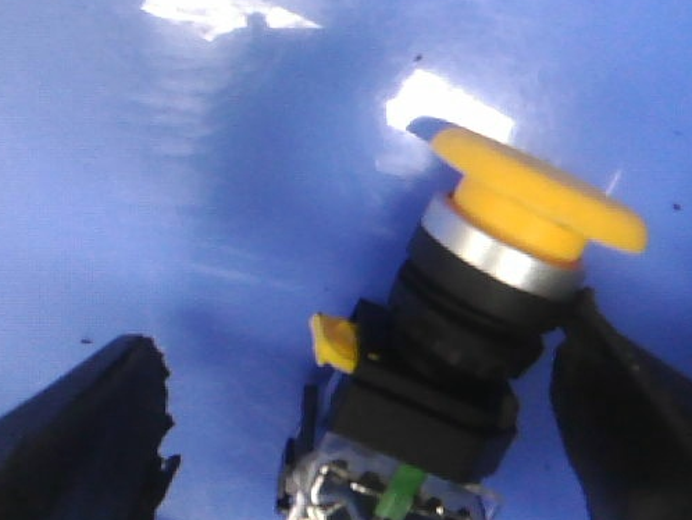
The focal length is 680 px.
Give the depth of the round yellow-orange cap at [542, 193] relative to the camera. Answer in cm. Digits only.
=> 10.3
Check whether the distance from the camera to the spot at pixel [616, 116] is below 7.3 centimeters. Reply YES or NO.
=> NO
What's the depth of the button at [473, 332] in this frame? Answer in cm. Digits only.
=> 11.1
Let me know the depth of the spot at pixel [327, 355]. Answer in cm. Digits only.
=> 11.4
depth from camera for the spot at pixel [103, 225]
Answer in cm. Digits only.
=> 13.2
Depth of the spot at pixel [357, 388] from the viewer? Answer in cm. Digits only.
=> 11.2
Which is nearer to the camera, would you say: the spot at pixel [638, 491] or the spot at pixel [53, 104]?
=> spot at pixel [638, 491]
